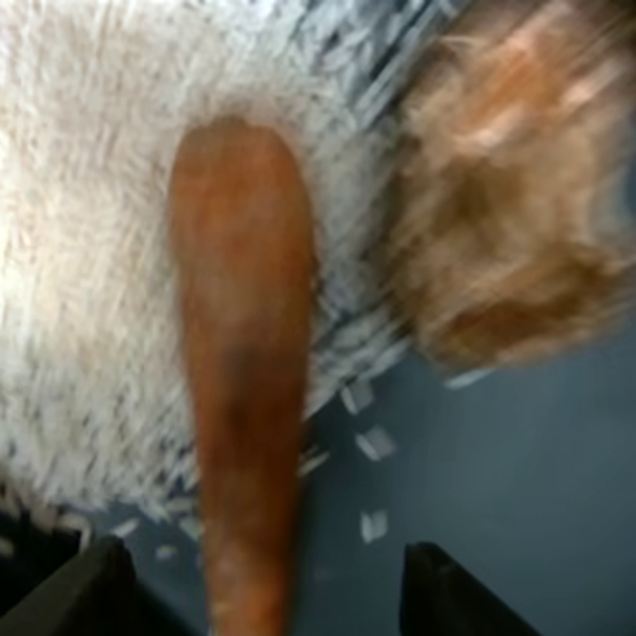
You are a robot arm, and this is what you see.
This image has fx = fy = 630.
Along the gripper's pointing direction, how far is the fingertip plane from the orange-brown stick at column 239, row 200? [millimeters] Around 39 mm
